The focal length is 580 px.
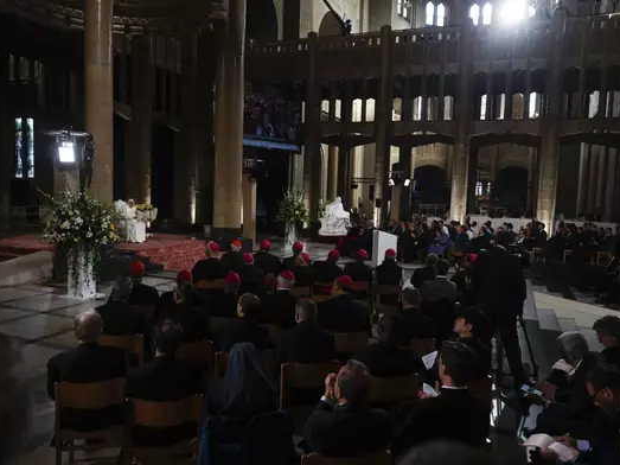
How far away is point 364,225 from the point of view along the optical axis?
1997 centimetres

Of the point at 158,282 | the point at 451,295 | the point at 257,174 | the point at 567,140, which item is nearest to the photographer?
the point at 451,295

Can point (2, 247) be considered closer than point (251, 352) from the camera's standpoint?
No

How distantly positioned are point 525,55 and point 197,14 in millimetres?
14367

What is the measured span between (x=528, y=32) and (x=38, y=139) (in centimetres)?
1983

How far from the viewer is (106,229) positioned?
402 inches

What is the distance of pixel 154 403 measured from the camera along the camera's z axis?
376cm

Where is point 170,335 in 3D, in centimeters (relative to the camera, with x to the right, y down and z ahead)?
(-93, 69, 392)

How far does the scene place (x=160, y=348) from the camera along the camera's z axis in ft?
12.9

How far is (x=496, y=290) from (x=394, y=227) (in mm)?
12463

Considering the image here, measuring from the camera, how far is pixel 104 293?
11.0 metres

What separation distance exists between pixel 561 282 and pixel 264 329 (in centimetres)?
1194

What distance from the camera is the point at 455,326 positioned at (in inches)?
210

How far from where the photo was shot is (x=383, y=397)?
14.6 ft

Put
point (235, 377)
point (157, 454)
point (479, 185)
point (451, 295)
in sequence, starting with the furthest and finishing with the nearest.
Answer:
1. point (479, 185)
2. point (451, 295)
3. point (157, 454)
4. point (235, 377)

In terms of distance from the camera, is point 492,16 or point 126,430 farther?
point 492,16

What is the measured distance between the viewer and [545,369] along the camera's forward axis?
764cm

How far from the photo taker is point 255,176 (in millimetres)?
18568

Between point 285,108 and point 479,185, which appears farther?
point 479,185

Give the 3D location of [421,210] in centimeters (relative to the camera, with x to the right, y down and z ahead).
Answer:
(691, -136, 3597)

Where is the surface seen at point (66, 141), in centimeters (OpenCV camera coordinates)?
(-495, -185, 1198)

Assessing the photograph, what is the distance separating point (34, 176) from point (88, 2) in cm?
1062

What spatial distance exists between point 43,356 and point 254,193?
12.0 m
